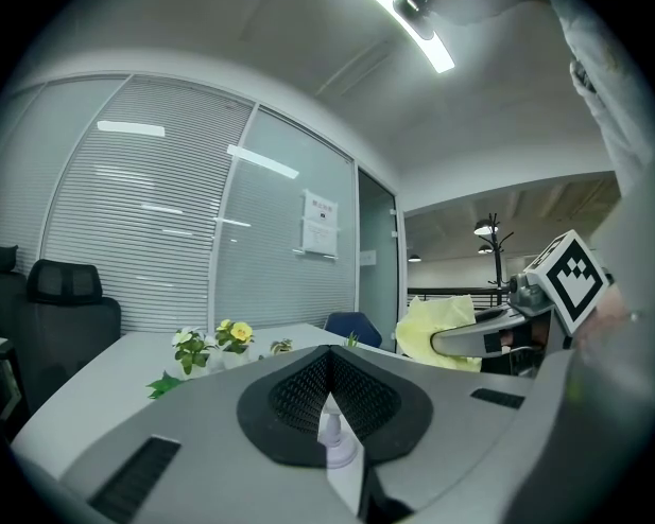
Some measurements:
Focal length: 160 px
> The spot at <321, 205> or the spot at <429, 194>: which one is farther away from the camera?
spot at <429, 194>
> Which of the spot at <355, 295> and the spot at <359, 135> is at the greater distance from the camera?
spot at <359, 135>
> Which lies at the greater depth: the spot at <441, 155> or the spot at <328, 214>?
spot at <441, 155>
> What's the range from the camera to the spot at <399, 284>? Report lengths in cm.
207
